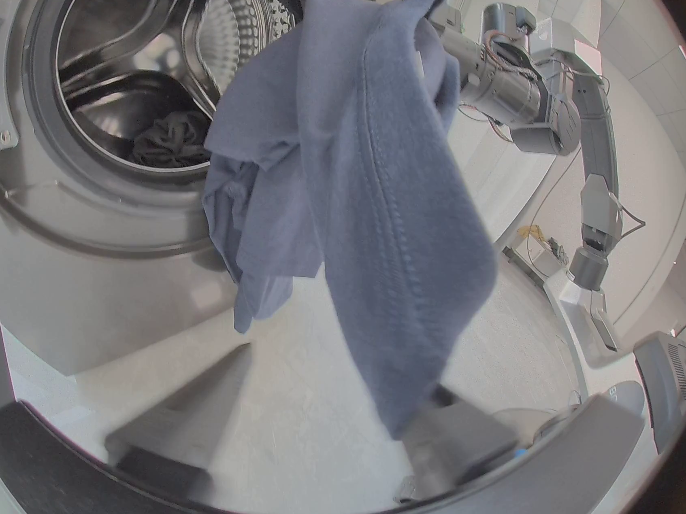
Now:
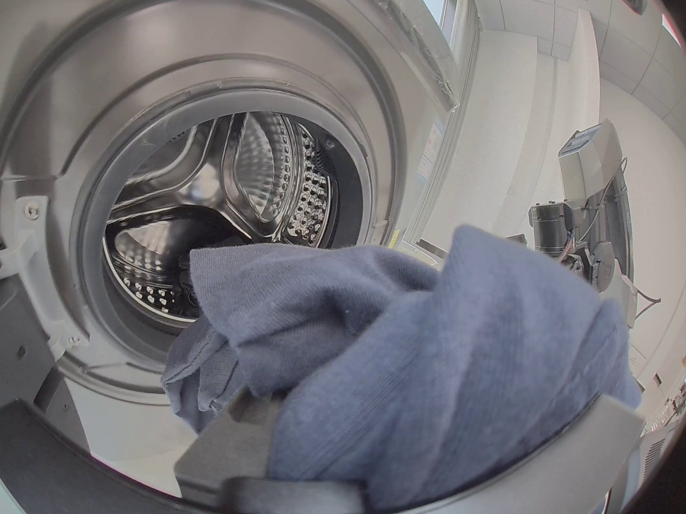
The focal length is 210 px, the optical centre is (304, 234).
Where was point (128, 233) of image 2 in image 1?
[82, 112]
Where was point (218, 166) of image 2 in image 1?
[179, 38]
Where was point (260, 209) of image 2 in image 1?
[224, 88]
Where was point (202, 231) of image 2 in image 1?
[160, 107]
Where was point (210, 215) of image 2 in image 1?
[170, 87]
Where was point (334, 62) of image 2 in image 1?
out of view
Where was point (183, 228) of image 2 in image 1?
[139, 105]
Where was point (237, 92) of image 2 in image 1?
out of view
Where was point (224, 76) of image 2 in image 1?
out of view
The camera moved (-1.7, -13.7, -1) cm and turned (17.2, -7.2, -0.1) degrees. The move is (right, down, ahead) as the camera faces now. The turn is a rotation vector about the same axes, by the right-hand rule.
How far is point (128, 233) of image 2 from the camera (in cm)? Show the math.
In image 1: (82, 112)
Lens distortion: too large to triangulate
Estimated depth ≈ 34.9 cm
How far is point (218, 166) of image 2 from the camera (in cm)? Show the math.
In image 1: (179, 38)
Lens distortion: too large to triangulate
Estimated depth ≈ 38.6 cm
